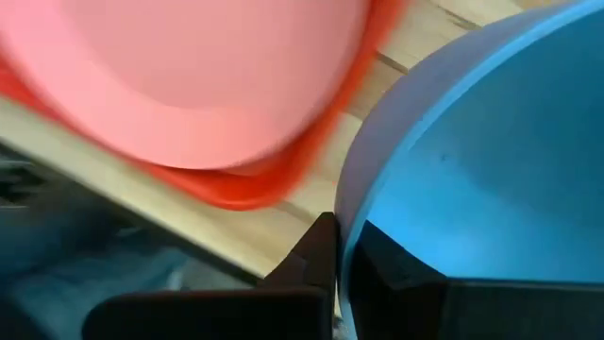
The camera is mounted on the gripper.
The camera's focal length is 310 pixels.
(1) Relative to the camera, is the plate @ [198, 76] nearer than point [535, 240]? Answer yes or no.
Solution: No
(2) Relative to the camera, is point [313, 42] nearer than point [98, 60]? Answer yes or no.
Solution: Yes
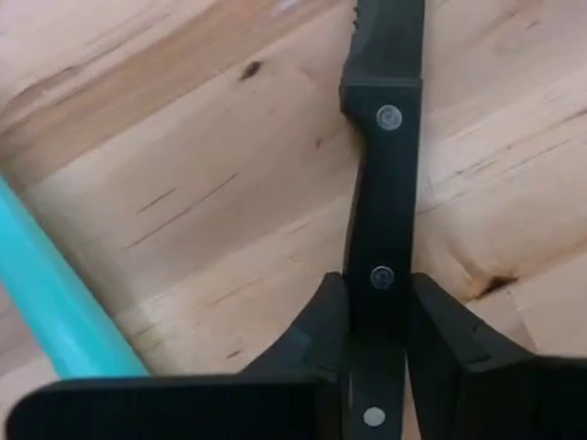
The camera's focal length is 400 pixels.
(3) Relative to the camera, is the black riveted knife handle @ [383, 183] nearer than point [257, 346]? Answer yes or no.
Solution: Yes
(4) Relative to the camera, is point [543, 179] nearer than point [173, 350]? Answer yes or no.
Solution: Yes
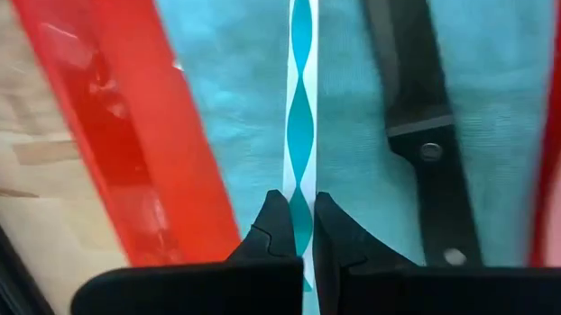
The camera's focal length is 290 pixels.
(5) Relative to the camera, is point [261, 184] nearer than point [173, 260]? Answer yes or no.
Solution: Yes
(6) Relative to the camera, is the black-handled knife @ [415, 112] nearer than the teal napkin @ [235, 102]? Answer yes or no.
Solution: Yes
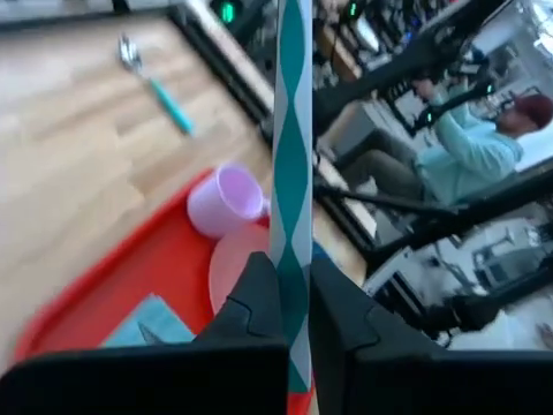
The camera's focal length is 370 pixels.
(7) Relative to the camera, is the teal-handled utensil @ [293, 161] nearer than point [179, 303]? Answer yes or no.
Solution: Yes
(8) Relative to the camera, is point [13, 38] nearer than point [319, 284]? Answer yes or no.
Solution: No
